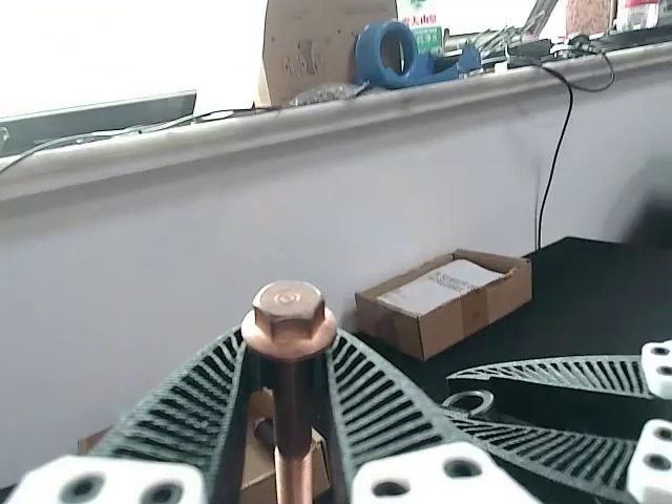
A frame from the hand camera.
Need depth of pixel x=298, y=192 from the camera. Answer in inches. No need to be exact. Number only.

20

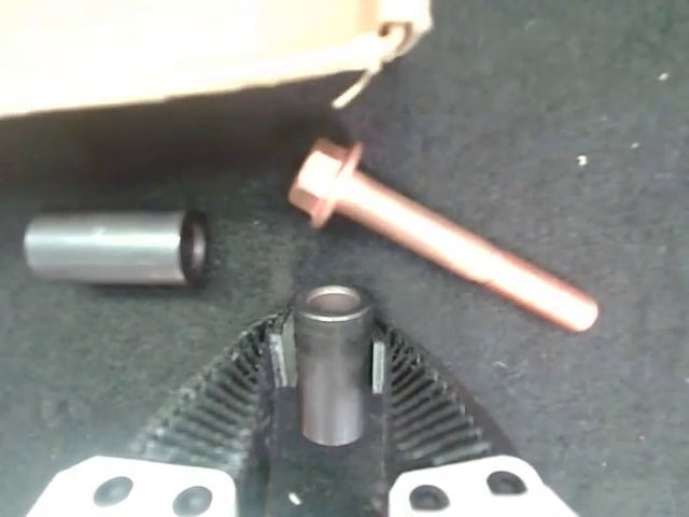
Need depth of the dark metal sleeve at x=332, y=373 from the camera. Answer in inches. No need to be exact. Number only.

5

